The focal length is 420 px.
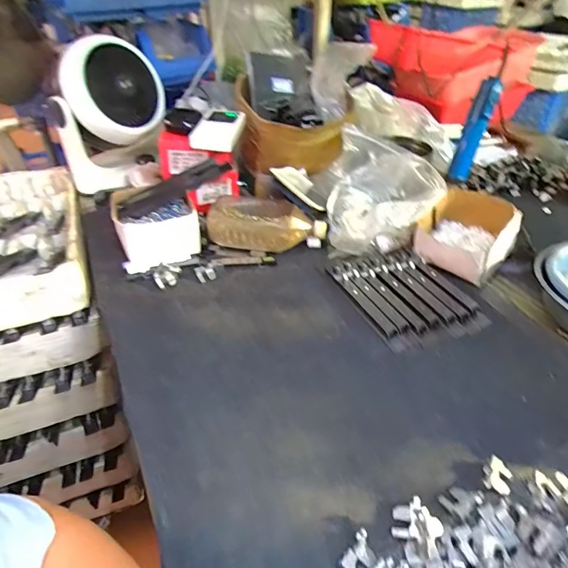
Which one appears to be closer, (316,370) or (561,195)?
(316,370)

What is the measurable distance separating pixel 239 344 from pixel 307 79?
73.4 cm

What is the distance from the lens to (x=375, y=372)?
537 millimetres

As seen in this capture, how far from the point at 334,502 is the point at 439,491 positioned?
10.7 centimetres

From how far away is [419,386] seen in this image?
1.726ft

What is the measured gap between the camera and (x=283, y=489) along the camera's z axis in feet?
1.381

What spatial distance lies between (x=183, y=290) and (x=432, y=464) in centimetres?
42.9

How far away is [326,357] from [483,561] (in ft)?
0.873

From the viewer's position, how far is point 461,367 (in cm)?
55.3

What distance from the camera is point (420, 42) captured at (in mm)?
1006

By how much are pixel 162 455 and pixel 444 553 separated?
27.4 cm

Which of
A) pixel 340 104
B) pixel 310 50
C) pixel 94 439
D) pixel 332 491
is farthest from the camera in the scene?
pixel 310 50

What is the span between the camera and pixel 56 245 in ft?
2.461

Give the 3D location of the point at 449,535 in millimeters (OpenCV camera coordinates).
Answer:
(149, 226, 380)

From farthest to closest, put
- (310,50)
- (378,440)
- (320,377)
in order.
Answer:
(310,50)
(320,377)
(378,440)

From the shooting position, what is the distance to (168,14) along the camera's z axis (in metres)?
1.093

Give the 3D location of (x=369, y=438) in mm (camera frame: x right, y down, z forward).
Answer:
(95, 172, 467)

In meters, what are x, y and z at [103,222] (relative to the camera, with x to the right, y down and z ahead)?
(-0.351, -0.120, 0.822)

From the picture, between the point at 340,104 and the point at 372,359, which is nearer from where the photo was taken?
the point at 372,359

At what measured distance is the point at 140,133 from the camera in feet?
3.004

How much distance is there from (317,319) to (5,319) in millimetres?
483

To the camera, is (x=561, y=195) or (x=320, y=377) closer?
(x=320, y=377)

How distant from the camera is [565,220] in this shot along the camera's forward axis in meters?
0.867
